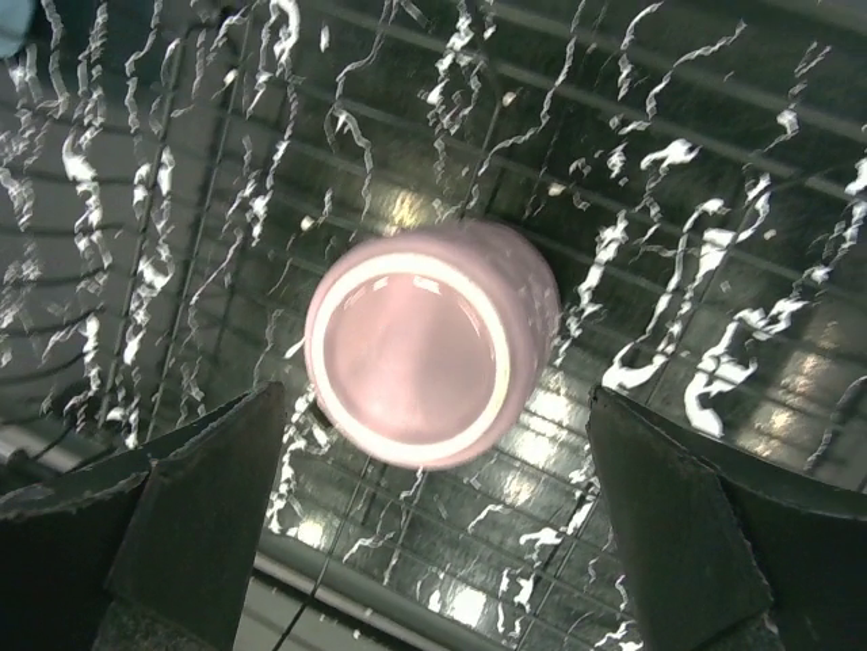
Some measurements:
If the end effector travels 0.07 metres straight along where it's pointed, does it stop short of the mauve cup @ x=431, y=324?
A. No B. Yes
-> A
